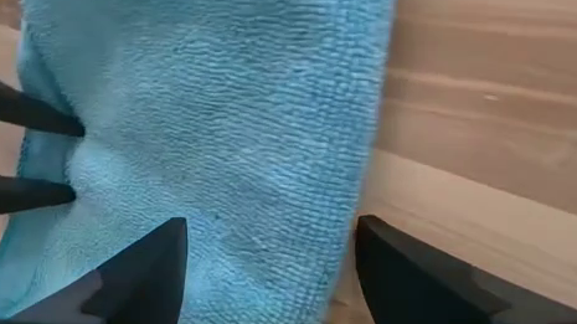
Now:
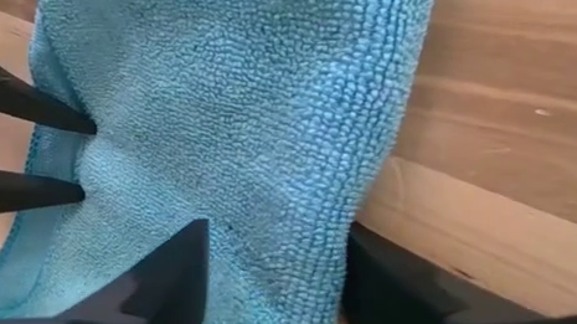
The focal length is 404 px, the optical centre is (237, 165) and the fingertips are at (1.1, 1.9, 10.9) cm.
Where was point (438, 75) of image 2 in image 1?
[398, 67]
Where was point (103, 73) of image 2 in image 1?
[89, 77]
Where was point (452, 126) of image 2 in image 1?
[412, 114]
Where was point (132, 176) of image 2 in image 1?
[120, 175]
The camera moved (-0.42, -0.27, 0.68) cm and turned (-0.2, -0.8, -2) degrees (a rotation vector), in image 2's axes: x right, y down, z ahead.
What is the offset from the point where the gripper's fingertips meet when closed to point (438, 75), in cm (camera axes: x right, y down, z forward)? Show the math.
In image 1: (398, 67)
Lens distortion: small
Without the rotation = (398, 67) rotated by (0.2, 0.8, 2) degrees = (408, 71)
Parallax in x = 408 − 438 = -30 px
Pixels from centre = 408 − 237 = 171 px
Depth = (focal length × move right − pixels from centre × move ahead) ÷ parallax = (404 × (-0.42) − 171 × 0.68) ÷ (-30) = (-169.68 − 116.28) ÷ (-30) = -285.96 ÷ (-30) = 9.5 cm
Right of the camera = (x − centre x) × depth ÷ focal length = (438 − 237) × 9.5 ÷ 404 = 4.7 cm
Down from the camera = (y − centre y) × depth ÷ focal length = (75 − 165) × 9.5 ÷ 404 = -2.1 cm
From the fingertips = (right, down, depth) − fingertips = (4.7, -2.1, 9.5) − (1.1, 1.9, 10.9) = (3.6, -4.0, -1.4) cm
Would the fingertips close on that exact spot? no
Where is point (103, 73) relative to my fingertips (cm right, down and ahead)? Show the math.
In image 1: (89, 77)
Lens distortion: small
Without the rotation = (89, 77) rotated by (0.2, 0.8, 2) degrees = (98, 71)
Parallax in x = 98 − 103 = -5 px, too small to triangulate
Depth ≈ 14.7 cm
Right of the camera = (x − centre x) × depth ÷ focal length = (103 − 237) × 14.7 ÷ 404 = -4.9 cm
Down from the camera = (y − centre y) × depth ÷ focal length = (73 − 165) × 14.7 ÷ 404 = -3.3 cm
From the fingertips = (right, down, depth) − fingertips = (-4.9, -3.3, 14.7) − (1.1, 1.9, 10.9) = (-6.0, -5.2, 3.8) cm
Would the fingertips close on that exact spot? no
